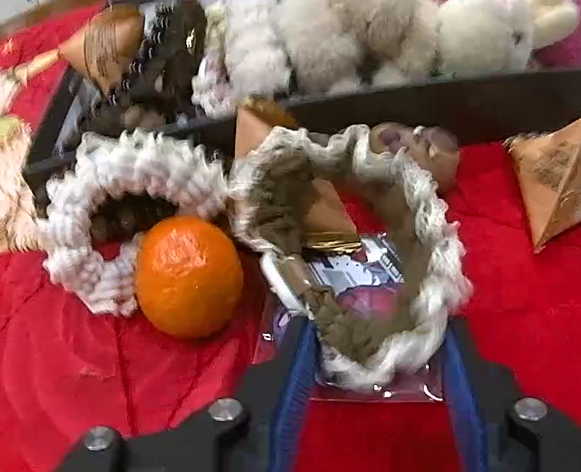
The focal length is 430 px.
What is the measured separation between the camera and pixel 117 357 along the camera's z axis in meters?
0.14

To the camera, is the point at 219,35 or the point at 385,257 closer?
the point at 385,257

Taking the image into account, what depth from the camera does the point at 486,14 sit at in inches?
6.21

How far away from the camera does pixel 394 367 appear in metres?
0.10

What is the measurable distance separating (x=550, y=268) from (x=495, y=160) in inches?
2.49

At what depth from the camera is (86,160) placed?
5.39 inches

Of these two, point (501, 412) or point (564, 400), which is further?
point (564, 400)

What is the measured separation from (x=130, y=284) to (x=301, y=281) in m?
0.07

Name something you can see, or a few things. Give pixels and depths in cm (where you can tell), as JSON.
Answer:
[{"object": "white crocheted scrunchie", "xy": [110, 203]}, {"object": "red cloth", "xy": [40, 379], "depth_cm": 13.5}, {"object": "clear plastic packet", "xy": [369, 389]}, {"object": "dark tray", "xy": [460, 105], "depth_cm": 17.0}]

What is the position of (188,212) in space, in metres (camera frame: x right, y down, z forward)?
(-0.034, -0.007, 0.142)

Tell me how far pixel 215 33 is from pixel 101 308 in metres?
0.17

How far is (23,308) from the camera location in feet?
0.51

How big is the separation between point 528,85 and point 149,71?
0.18m

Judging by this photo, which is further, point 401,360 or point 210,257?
point 210,257

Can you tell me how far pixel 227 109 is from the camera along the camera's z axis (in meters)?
0.20

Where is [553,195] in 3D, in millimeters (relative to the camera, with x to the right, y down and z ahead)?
(100, -15, 142)

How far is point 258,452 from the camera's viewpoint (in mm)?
73

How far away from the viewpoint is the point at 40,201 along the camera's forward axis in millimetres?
157
